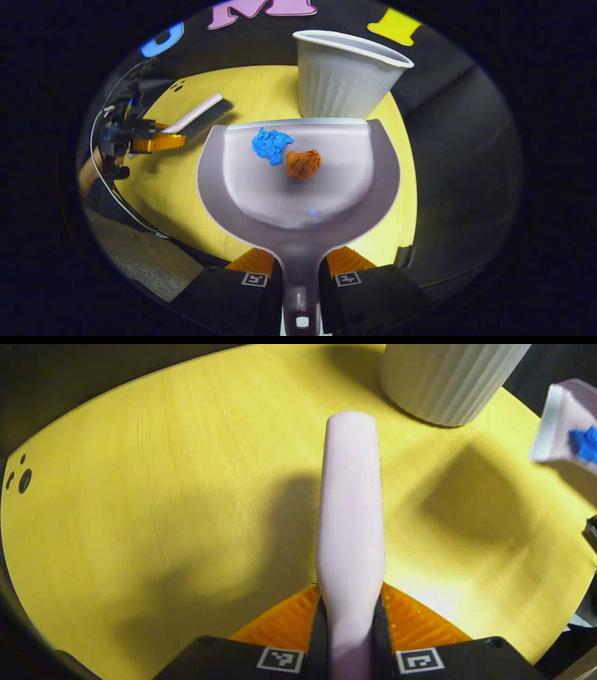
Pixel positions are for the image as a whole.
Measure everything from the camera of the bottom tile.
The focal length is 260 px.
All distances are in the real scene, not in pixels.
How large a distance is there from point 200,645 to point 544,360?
2.399ft

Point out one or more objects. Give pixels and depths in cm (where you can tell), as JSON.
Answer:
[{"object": "bin", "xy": [453, 347]}, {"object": "small pale broom", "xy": [348, 496], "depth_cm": 12.6}, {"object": "yellow tabletop", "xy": [154, 480]}, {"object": "blue wad", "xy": [590, 443]}]

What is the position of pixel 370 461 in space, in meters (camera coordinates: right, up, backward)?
(0.039, 0.032, -0.135)

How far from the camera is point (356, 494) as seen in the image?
0.414 ft

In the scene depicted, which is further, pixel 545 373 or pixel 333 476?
pixel 545 373

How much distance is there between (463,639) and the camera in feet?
0.252

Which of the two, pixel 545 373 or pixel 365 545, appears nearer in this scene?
pixel 365 545

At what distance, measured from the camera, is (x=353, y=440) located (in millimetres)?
139

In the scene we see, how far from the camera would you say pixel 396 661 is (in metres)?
0.072

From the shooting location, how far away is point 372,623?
0.351ft

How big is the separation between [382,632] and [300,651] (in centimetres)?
3.6

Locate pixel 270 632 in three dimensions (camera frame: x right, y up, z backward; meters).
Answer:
(-0.014, -0.059, -0.101)

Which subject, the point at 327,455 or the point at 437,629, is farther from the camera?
the point at 327,455

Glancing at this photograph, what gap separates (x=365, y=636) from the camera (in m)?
0.102

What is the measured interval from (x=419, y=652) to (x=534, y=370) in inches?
26.55

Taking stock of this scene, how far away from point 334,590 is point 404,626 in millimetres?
36

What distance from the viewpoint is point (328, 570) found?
0.382ft

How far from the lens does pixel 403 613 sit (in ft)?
0.345
